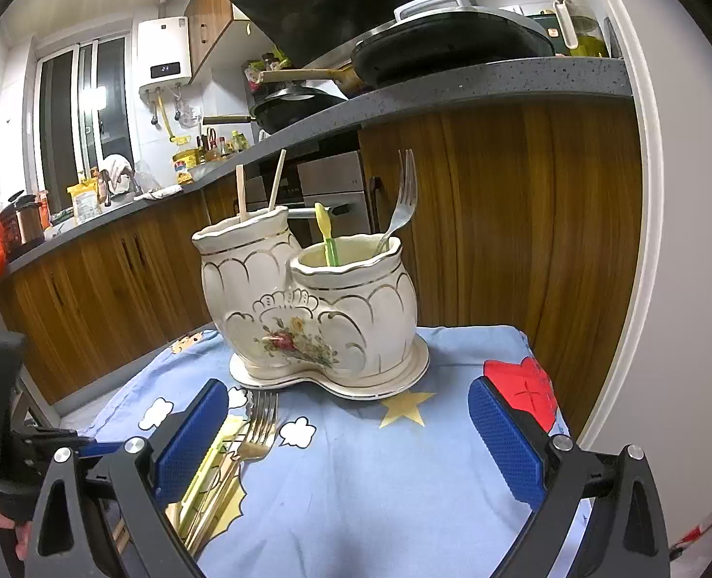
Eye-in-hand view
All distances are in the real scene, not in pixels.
Measure how far the point at (395, 262) and the point at (298, 405) are from each other. No need to be exact.
From the point at (395, 262) to the point at (298, 405) it is 6 inches.
which one is more distant the point at (439, 420) or the point at (223, 227)
For the point at (439, 420) versus the point at (223, 227), the deeper object is the point at (223, 227).
Please report the distance between the lens and the point at (565, 234). No need to be exact.
In camera coordinates, the point at (565, 234) has a depth of 11 inches.
Please compute the straight-line distance between the point at (565, 234) and the point at (223, 227). No need to be exact.
Measured in 3D, the distance from the point at (565, 234) to the point at (223, 227) is 15 inches.
Is the point at (256, 411) or the point at (292, 460) the nearer one?
Between the point at (256, 411) and the point at (292, 460), the one that comes first in depth is the point at (292, 460).
Which is closer to where the photo was taken from, the point at (298, 405) or the point at (395, 262)?
The nearer to the camera, of the point at (298, 405) and the point at (395, 262), is the point at (395, 262).
Work out how far the point at (439, 420) is from the point at (292, 460). No need to be exact.
The distance from the point at (439, 420) to the point at (292, 460) is 4 inches.
